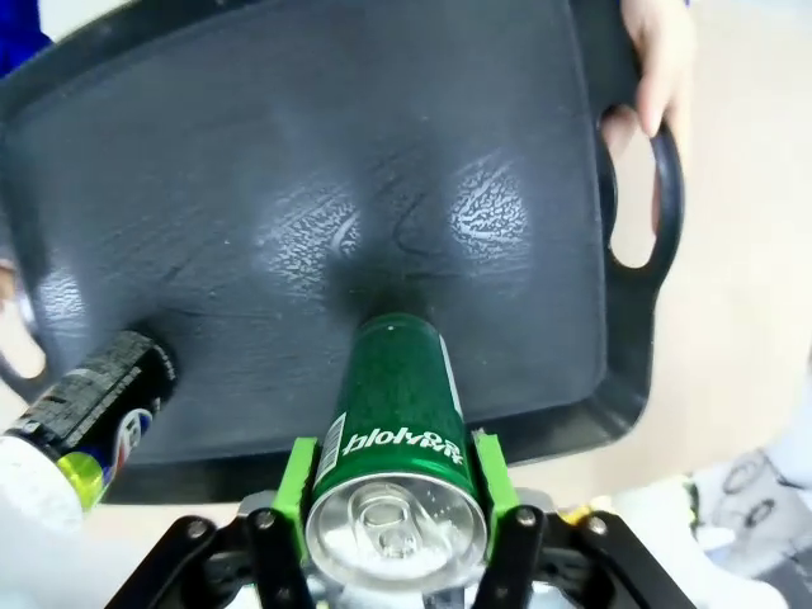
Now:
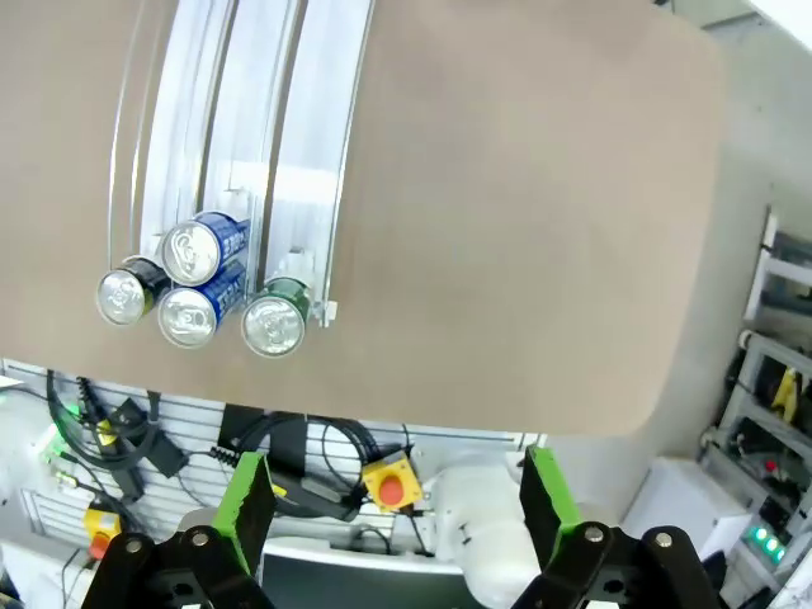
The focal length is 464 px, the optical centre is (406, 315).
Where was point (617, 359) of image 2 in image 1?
[760, 389]
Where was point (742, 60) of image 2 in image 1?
out of view
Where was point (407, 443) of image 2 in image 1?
hidden
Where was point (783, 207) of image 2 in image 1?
out of view
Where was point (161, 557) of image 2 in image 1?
on the gripper
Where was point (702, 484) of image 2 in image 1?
out of view
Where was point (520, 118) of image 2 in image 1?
[645, 211]
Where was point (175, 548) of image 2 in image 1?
on the gripper
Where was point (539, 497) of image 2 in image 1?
on the gripper
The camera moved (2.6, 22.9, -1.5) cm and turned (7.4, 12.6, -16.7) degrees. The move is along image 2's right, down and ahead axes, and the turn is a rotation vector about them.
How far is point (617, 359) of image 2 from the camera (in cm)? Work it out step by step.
In image 1: (760, 389)
Lens distortion: too large to triangulate
Depth ≈ 57.5 cm
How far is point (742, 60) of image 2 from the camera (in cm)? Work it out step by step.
In image 1: out of view, so can't triangulate
Depth ≈ 130.1 cm
